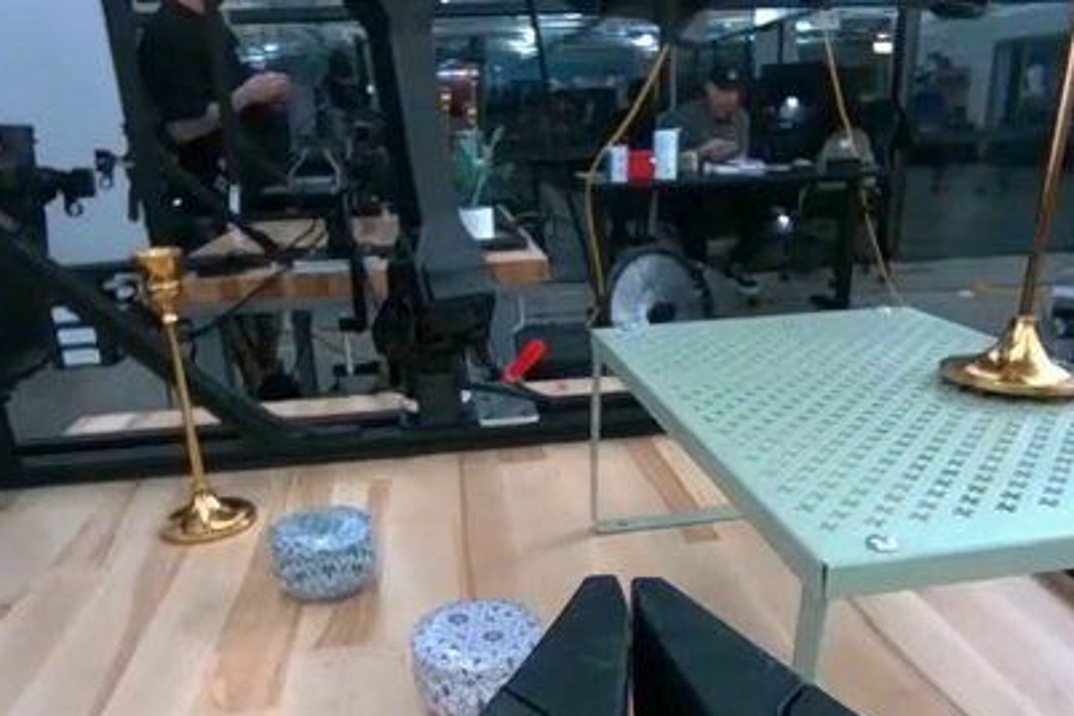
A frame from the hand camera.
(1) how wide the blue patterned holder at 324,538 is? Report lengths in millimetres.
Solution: 60
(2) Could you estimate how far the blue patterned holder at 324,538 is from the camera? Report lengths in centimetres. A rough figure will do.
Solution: 51
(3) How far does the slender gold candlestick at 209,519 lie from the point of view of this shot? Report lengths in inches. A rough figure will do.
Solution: 24
